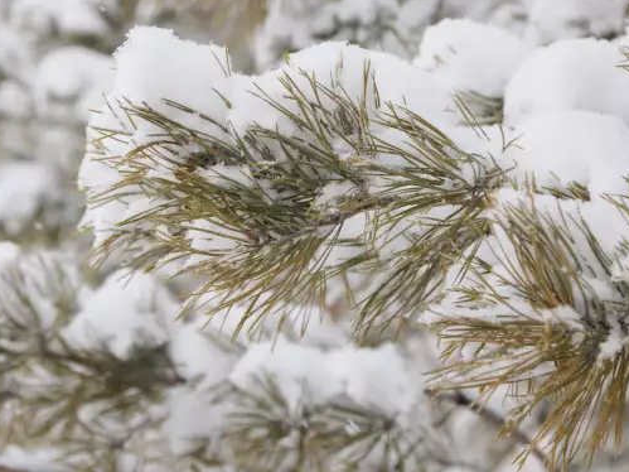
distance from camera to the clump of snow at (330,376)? 22.6 in
